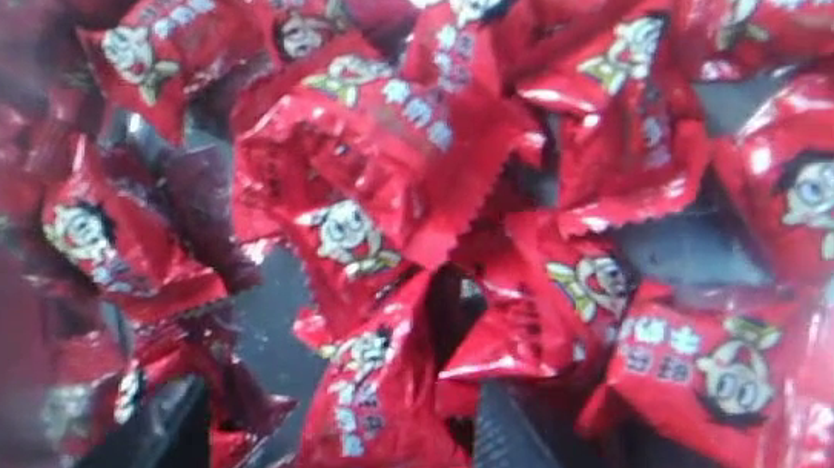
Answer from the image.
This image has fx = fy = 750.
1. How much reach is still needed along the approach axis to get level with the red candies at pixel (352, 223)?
~0.021 metres
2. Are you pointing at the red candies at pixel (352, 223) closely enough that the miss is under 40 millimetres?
yes
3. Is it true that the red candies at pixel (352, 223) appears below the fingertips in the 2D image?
no
